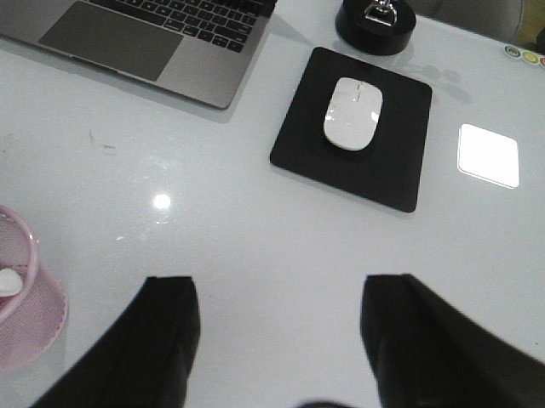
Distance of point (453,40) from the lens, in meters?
Approximately 0.613 m

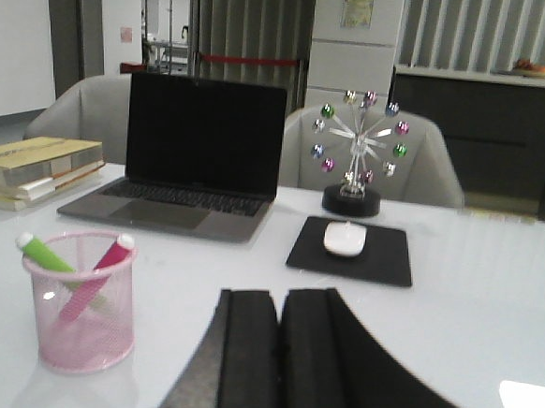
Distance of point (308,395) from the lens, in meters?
Approximately 0.079 m

